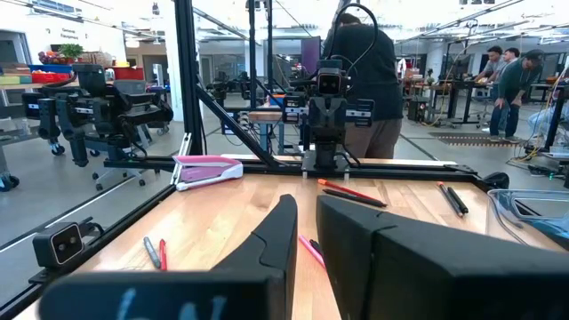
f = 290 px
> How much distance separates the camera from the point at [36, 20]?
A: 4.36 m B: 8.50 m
A
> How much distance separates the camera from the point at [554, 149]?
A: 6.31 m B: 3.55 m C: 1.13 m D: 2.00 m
B
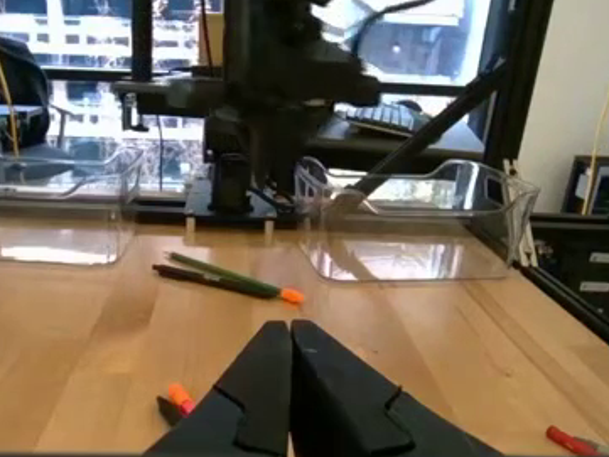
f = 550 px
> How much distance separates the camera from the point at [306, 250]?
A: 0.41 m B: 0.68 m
B
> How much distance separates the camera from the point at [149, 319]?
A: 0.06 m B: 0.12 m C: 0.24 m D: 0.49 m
D
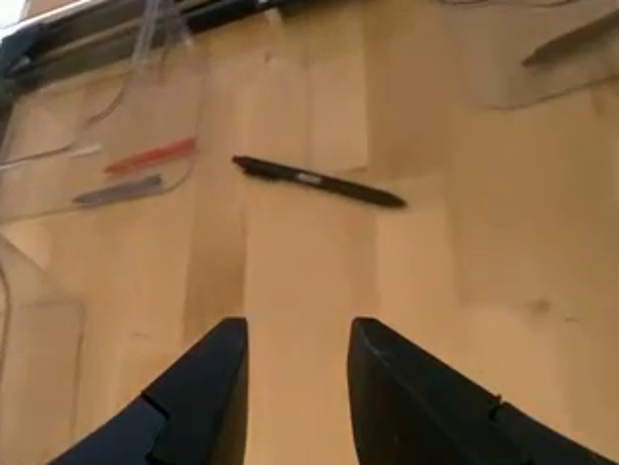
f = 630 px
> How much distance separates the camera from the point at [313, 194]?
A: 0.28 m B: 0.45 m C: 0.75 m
B
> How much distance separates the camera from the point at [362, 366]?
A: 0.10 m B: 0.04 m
A
